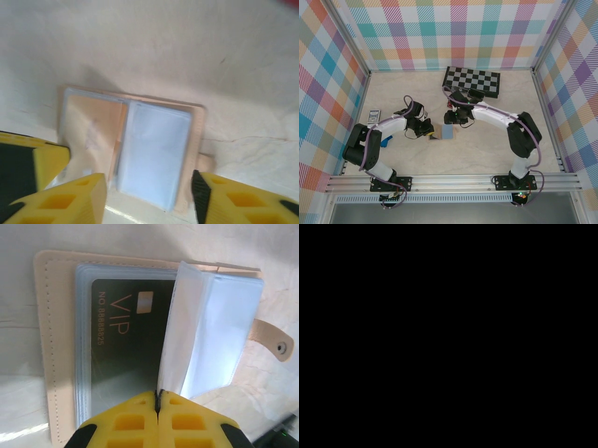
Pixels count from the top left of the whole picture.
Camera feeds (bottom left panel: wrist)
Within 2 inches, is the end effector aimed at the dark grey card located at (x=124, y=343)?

Yep

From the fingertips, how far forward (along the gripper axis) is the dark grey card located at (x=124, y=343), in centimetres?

2.3 centimetres

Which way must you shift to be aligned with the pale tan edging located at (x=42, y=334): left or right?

Left

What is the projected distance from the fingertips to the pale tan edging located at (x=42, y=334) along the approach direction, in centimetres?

0.7 centimetres

